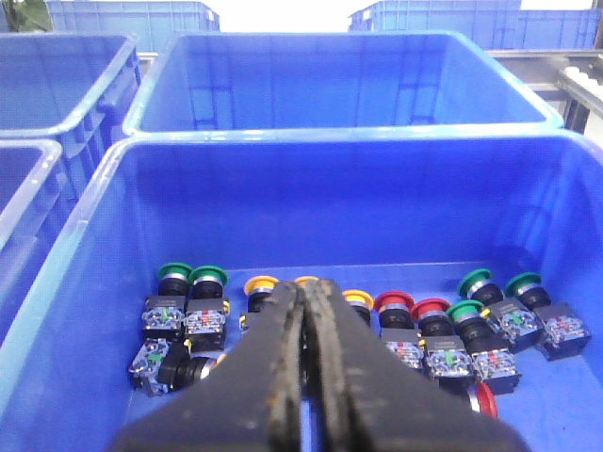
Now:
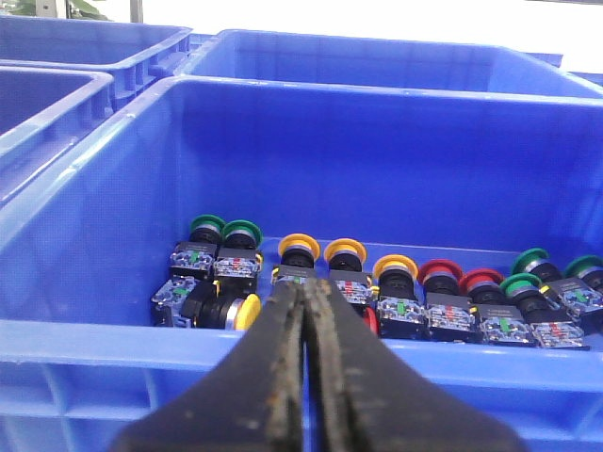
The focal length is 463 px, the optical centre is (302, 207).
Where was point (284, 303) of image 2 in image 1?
on the gripper
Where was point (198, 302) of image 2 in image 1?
[172, 368]
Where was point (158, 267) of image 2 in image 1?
[132, 329]
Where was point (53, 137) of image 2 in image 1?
[14, 243]
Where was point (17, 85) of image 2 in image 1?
out of view
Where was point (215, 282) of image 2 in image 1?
[186, 343]
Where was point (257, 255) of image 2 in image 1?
[224, 302]
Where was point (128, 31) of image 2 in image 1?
[69, 43]
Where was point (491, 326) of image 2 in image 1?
[437, 359]
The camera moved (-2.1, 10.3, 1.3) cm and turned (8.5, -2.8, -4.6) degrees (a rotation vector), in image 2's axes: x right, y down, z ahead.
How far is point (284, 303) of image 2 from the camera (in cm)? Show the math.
Match in image 1: it moves with the camera, so can't triangulate
Estimated depth ≈ 9.7 cm
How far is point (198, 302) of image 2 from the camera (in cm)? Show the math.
Match in image 1: (172, 368)
Lens distortion: small
Corrected for the turn = (172, 368) rotated by (-8.5, 2.8, 4.6) degrees = (173, 436)
Disparity in y = 436 - 302 = 134 px
Pixels from centre = 436 - 207 = 229 px
Depth = (focal length × move down - pixels from centre × move ahead) / disparity = (463 × 10.3 - 229 × 1.3) / 134 = (4768.9 - 297.7) / 134 = 4471.2 / 134 = 33.4 cm
